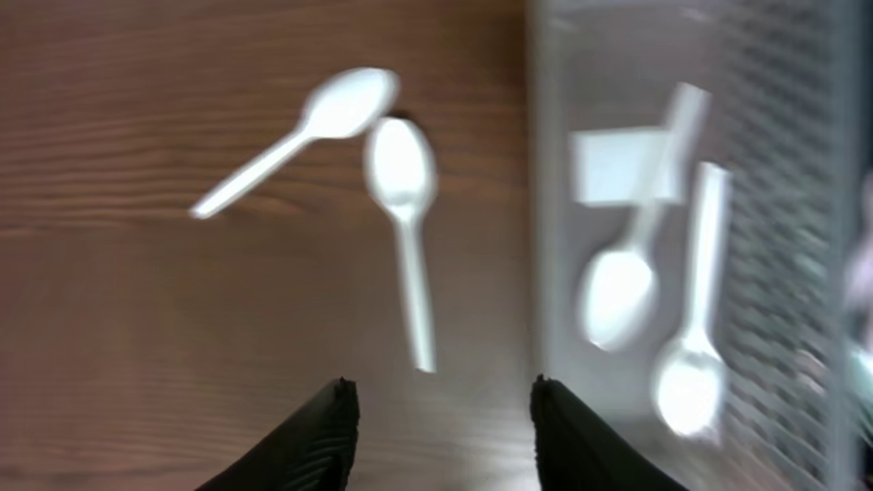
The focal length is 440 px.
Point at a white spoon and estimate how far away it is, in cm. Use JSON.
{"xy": [352, 100], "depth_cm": 30.1}
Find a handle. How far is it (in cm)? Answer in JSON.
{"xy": [262, 165], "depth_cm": 31.3}
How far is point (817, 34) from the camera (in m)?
0.255
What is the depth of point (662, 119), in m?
0.272
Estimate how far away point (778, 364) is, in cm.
26.7
